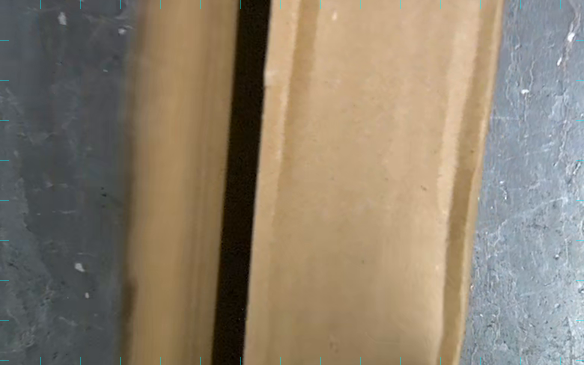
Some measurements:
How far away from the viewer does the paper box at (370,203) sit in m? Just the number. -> 0.106
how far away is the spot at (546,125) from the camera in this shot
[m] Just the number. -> 0.252
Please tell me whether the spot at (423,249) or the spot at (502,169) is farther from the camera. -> spot at (502,169)
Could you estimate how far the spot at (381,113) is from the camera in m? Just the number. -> 0.103
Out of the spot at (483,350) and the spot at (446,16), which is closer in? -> spot at (446,16)
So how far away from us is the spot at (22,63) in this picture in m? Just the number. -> 0.295
